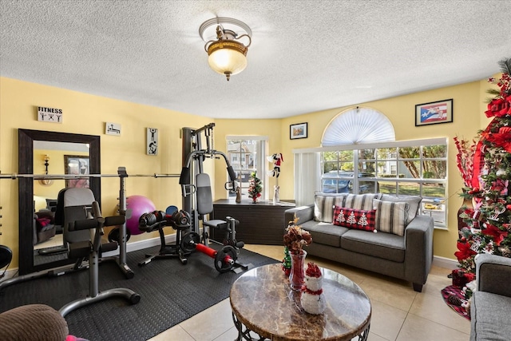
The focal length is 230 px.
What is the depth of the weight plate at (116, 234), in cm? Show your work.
Edges: (108, 233), (130, 237)
Physical span: about 32.0 cm
Apparent span = sqrt((130 - 108)^2 + (237 - 233)^2) = 22 px
Distance from the camera = focal length * physical span / apparent span = 230 * 32.0 / 22 = 334.5 cm
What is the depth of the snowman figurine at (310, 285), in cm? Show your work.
Edges: (310, 261), (314, 314)
Physical span: about 32.5 cm
Apparent span = sqrt((314 - 310)^2 + (314 - 261)^2) = 53 px
Distance from the camera = focal length * physical span / apparent span = 230 * 32.5 / 53 = 141.0 cm
